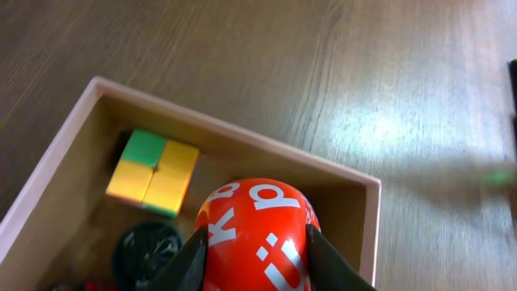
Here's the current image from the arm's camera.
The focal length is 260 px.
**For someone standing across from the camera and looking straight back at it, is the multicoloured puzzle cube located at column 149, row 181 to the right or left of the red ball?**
right

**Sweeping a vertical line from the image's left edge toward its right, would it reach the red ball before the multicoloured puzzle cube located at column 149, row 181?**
no

